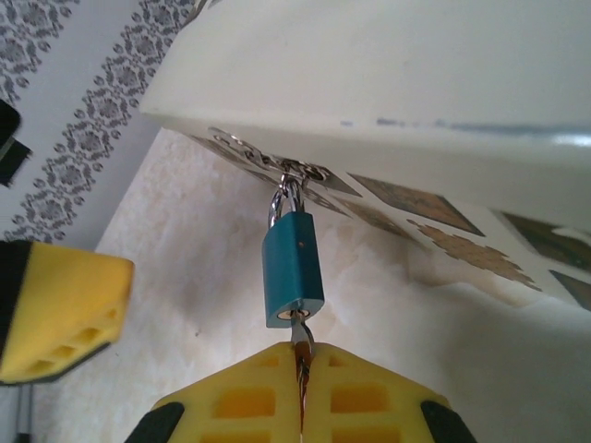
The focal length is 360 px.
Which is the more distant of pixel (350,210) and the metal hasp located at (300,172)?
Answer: pixel (350,210)
